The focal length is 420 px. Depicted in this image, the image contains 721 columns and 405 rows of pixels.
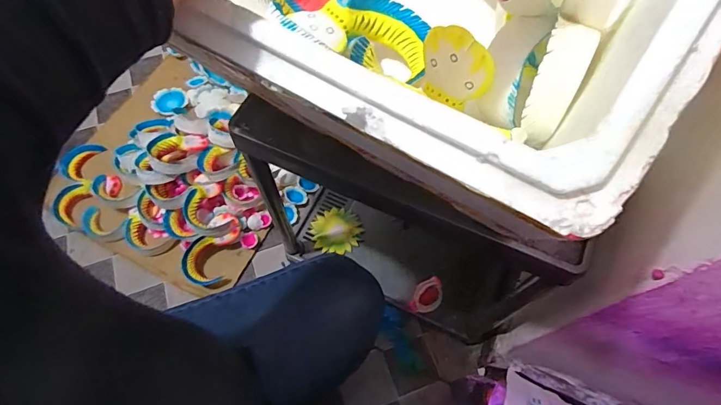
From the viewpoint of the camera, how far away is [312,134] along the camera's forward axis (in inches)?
21.02

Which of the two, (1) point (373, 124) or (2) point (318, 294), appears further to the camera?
(2) point (318, 294)

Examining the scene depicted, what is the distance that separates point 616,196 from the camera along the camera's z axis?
0.672 feet

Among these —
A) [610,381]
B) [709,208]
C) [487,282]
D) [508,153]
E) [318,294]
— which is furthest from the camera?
[487,282]

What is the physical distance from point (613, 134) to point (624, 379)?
0.592 m

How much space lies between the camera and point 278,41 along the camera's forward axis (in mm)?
245

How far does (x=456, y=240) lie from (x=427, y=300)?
0.495 feet

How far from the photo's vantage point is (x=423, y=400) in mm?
888

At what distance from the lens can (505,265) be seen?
874 mm

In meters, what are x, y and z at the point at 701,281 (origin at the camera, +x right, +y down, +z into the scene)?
(0.275, 0.064, 0.337)

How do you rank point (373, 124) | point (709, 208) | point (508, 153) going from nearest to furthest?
point (508, 153), point (373, 124), point (709, 208)

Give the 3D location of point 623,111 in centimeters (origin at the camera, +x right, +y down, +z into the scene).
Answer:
(12.6, -4.3, 19.9)

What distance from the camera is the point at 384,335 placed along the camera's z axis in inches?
36.67

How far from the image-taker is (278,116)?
0.550m

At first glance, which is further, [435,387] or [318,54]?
[435,387]

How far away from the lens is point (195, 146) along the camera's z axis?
103.5 cm

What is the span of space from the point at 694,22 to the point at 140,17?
0.871ft

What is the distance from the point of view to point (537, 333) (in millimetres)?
643

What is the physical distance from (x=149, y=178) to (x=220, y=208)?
177mm

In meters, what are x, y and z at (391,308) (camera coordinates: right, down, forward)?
(0.069, 0.235, 0.926)

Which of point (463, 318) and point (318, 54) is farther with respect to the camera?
point (463, 318)

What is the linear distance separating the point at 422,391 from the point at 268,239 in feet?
1.660

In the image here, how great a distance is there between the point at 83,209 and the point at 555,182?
3.925 ft
